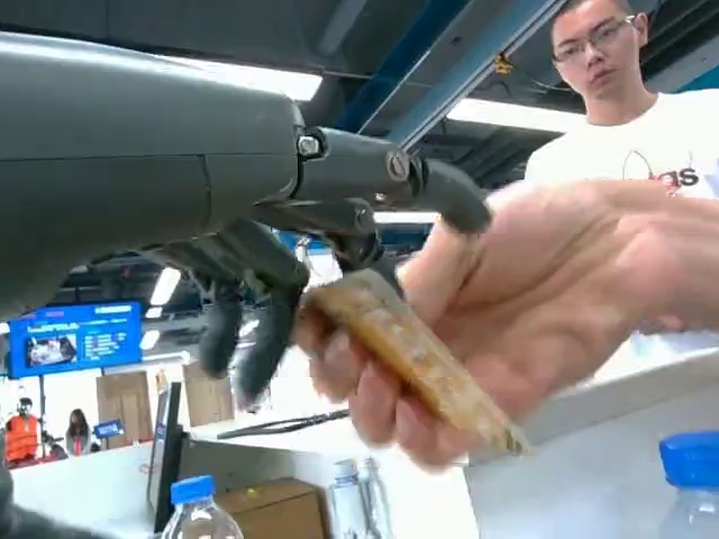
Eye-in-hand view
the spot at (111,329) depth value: 5.62 m
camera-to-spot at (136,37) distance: 2.56 m
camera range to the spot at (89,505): 1.22 m
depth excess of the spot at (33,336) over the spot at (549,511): 5.03 m
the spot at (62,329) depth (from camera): 5.37 m
